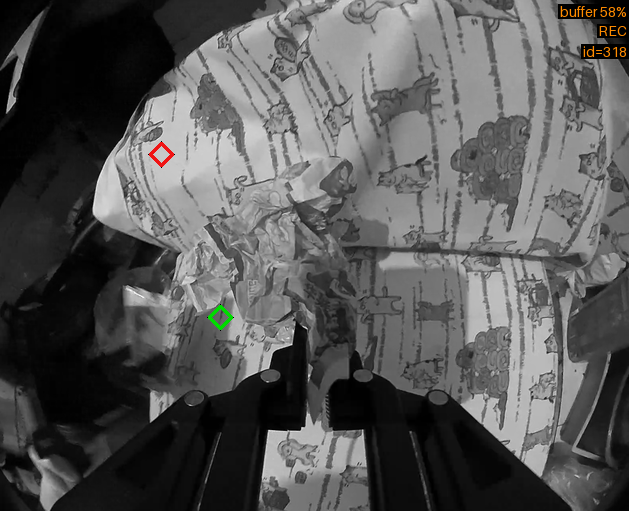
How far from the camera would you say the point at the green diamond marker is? As far as I can tell, the point at the green diamond marker is 12.4 inches from the camera.
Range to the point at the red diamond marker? The point at the red diamond marker is at a depth of 9.2 inches.
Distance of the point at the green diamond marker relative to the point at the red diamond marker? The direct distance between the point at the red diamond marker and the point at the green diamond marker works out to 9.0 inches.
